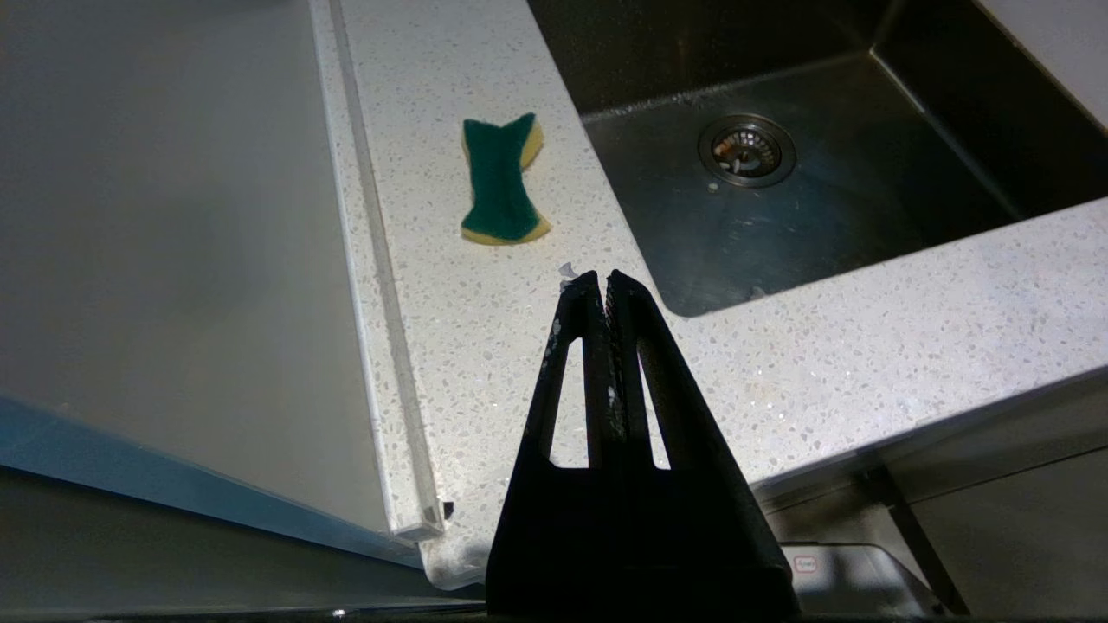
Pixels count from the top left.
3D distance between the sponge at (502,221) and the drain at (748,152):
0.447 m
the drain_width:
0.115 m
